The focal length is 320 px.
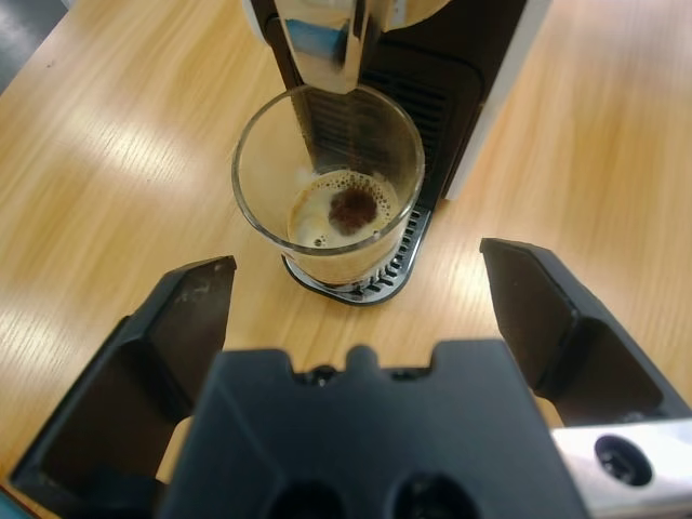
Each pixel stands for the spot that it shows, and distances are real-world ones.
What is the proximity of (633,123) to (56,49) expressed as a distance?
0.50 meters

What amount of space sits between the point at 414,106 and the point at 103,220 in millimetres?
240

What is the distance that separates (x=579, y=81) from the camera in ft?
0.82

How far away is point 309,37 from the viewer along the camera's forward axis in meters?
0.08

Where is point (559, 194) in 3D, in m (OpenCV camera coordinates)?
(0.146, -0.061, 0.227)

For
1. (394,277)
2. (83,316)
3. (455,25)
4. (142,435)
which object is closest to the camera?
(142,435)

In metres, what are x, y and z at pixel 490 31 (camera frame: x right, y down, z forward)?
(0.040, -0.073, 0.093)

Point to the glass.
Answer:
(327,178)

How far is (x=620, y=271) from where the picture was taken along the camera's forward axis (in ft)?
0.69

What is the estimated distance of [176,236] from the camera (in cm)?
23.3

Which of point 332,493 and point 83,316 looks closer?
point 332,493

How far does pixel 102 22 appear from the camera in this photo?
11.46 inches

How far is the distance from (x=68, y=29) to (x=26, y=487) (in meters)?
0.43

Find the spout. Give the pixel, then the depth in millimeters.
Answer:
(325,49), 80 millimeters

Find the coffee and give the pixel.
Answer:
(344, 212)

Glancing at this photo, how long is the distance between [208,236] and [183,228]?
0.02 m

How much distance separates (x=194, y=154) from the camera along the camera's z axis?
0.25 metres

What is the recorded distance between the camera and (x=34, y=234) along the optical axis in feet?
0.79

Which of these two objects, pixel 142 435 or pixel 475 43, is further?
pixel 475 43

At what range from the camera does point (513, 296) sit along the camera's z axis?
9.9 centimetres
